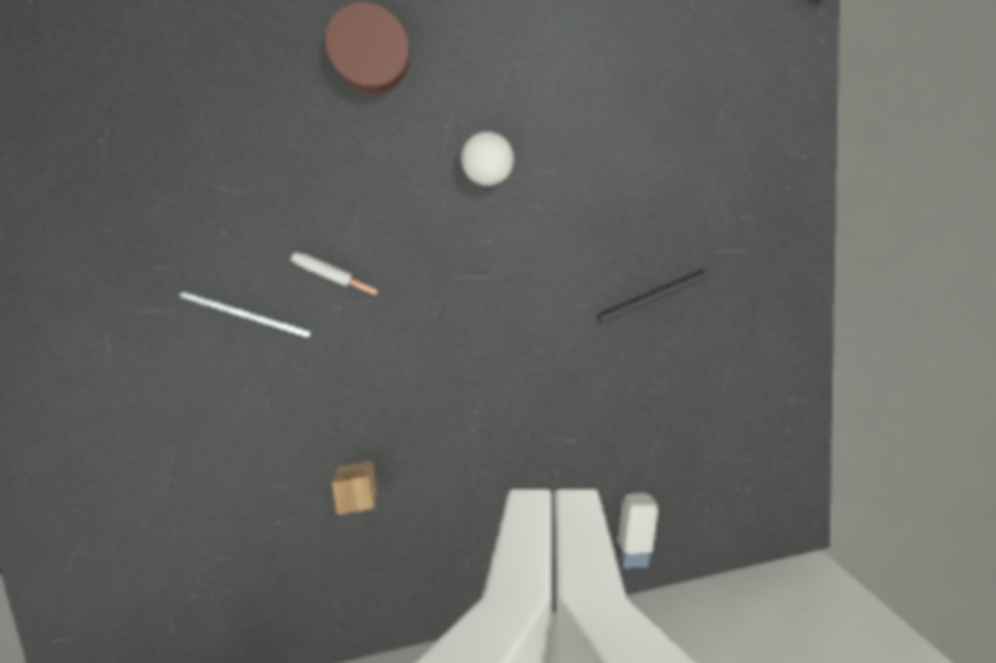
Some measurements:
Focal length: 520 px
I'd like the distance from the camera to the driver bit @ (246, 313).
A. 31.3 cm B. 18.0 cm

A

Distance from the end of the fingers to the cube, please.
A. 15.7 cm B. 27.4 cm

B

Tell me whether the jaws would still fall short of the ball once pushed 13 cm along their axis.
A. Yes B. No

A

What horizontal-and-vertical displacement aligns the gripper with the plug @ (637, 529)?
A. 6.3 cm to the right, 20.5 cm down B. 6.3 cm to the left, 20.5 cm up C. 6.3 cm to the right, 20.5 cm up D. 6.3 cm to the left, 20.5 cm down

A

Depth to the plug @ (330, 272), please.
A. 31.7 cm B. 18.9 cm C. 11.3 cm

A

